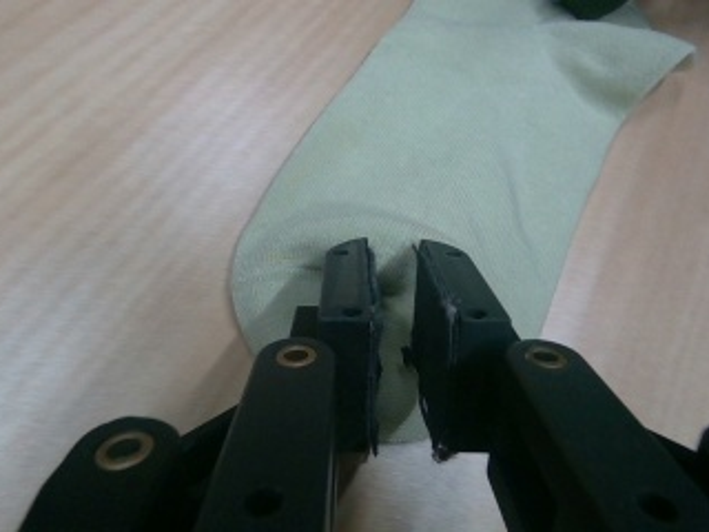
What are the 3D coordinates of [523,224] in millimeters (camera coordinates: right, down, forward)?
(42, -10, 119)

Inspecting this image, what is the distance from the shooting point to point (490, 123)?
0.435 feet

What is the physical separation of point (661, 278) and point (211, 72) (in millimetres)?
139

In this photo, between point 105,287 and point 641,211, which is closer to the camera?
point 105,287

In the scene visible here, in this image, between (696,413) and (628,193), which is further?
(628,193)

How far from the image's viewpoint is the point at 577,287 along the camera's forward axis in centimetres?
13.0

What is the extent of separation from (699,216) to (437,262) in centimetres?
11.0

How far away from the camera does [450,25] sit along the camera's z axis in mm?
152

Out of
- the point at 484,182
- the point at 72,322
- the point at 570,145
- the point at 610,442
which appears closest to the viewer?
the point at 610,442

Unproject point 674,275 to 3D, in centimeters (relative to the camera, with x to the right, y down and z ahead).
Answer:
(9.2, 0.3, 13.9)

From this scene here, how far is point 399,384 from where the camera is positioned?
0.306 ft

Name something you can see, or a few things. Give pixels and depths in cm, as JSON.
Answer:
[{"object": "sock", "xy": [477, 134], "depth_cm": 12.8}]

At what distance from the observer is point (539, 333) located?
4.22 inches

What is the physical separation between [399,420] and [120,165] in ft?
0.287

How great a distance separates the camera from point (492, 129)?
132 millimetres

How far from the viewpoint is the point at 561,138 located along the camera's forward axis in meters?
0.142

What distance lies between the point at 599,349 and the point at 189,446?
10.4 cm

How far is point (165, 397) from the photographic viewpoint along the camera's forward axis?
0.097 metres
